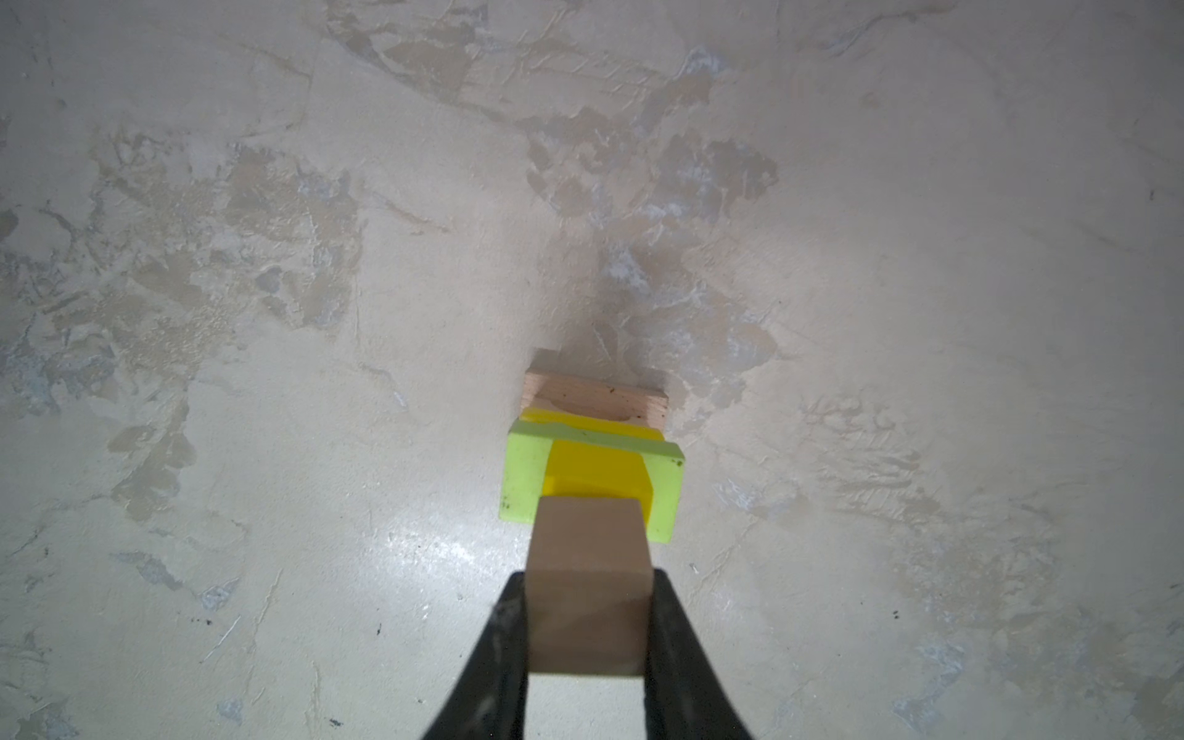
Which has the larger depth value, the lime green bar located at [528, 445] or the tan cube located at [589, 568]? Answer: That's the lime green bar.
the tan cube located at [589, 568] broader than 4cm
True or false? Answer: False.
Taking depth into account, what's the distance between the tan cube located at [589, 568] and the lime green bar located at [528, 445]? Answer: About 0.062m, straight-line.
